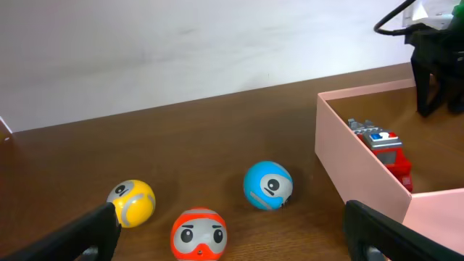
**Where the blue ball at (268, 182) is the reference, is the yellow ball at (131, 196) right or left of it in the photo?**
left

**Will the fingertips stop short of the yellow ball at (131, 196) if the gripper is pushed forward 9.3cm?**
yes

